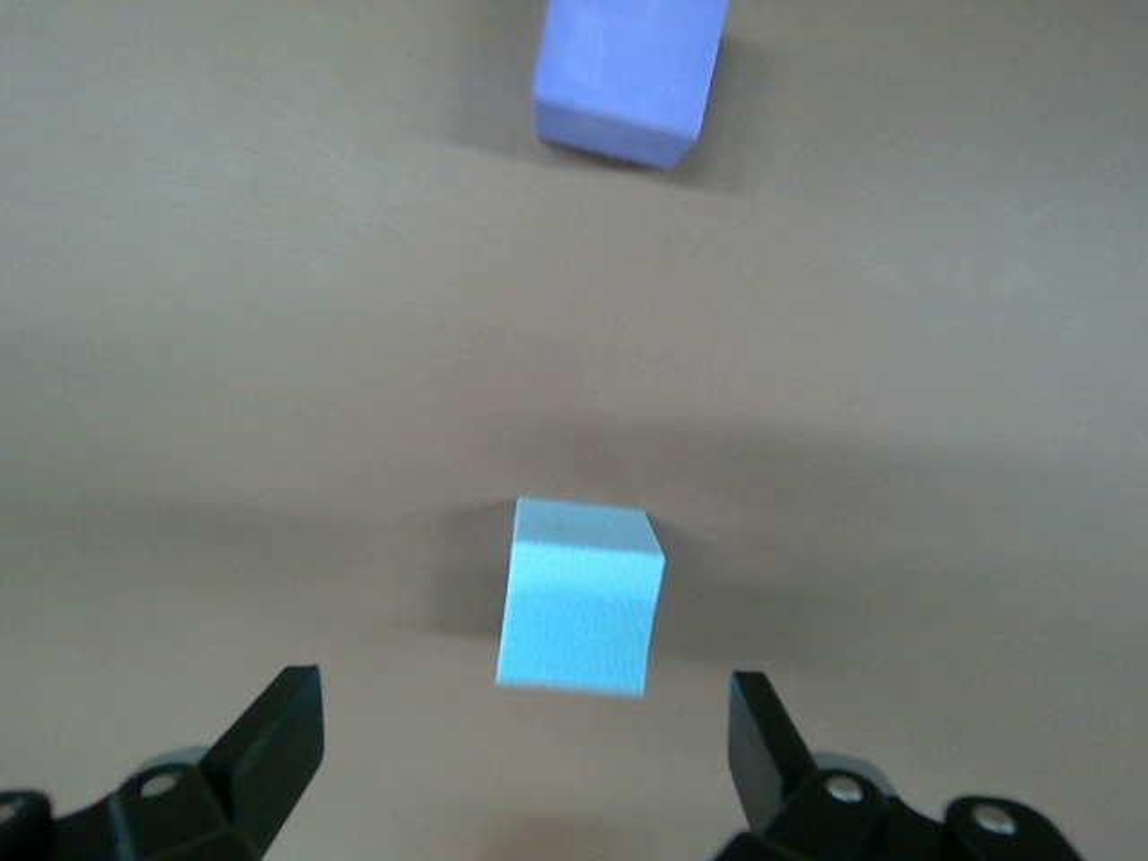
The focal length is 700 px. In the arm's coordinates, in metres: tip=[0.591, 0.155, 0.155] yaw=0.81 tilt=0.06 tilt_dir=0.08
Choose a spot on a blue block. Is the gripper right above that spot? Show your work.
Blue block: pixel (578, 598)
Where the gripper would land: (535, 550)
Offset right in the picture ~ 0.016 m
Offset up in the picture ~ -0.019 m
Picture right, in the arm's axes = (cos(yaw), sin(yaw)) = (cos(0.81), sin(0.81)) = (0.689, 0.724)
Picture up, in the arm's axes = (-sin(yaw), cos(yaw)) = (-0.724, 0.689)
Move = offset right * picture right + offset up * picture up = 0.016 * (0.689, 0.724) + (-0.019) * (-0.724, 0.689) = (0.025, -0.002) m
New position = tip + move = (0.591, 0.155) + (0.025, -0.002) = (0.616, 0.153) m
Distance to move = sqrt(0.025**2 + (-0.002)**2) = 0.025 m
Lined up (within 0.02 m)? 0.025 >= 0.02, so no
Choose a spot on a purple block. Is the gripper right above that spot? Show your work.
Purple block: pixel (628, 74)
Where the gripper would land: (535, 550)
Offset right in the picture ~ 0.035 m
Offset up in the picture ~ 0.168 m
Picture right, in the arm's axes = (cos(yaw), sin(yaw)) = (cos(0.81), sin(0.81)) = (0.689, 0.724)
Picture up, in the arm's axes = (-sin(yaw), cos(yaw)) = (-0.724, 0.689)
Move = offset right * picture right + offset up * picture up = 0.035 * (0.689, 0.724) + 0.168 * (-0.724, 0.689) = (-0.098, 0.141) m
New position = tip + move = (0.591, 0.155) + (-0.098, 0.141) = (0.493, 0.296) m
Distance to move = sqrt((-0.098)**2 + 0.141**2) = 0.172 m
Lined up (within 0.02 m)? 0.172 >= 0.02, so no
